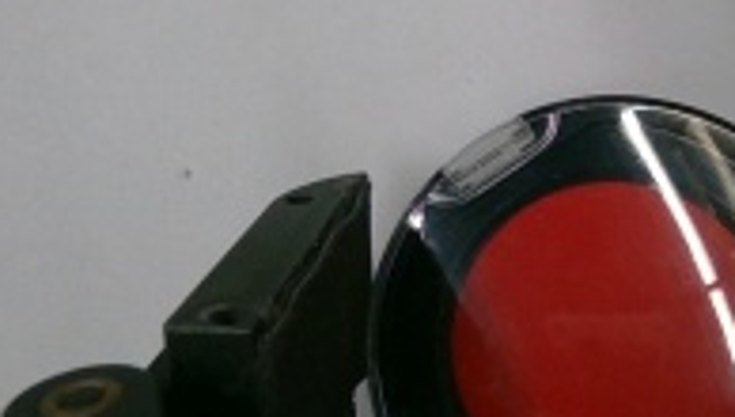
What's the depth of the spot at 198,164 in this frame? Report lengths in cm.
Its depth is about 12.7 cm.
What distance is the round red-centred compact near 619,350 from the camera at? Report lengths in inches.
That's 3.2 in.
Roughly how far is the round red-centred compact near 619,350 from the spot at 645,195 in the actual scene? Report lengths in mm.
Close to 16 mm.
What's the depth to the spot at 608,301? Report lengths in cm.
Roughly 8.2 cm.
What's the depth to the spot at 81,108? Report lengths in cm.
It's about 13.4 cm away.
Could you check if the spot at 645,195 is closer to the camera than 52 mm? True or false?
false
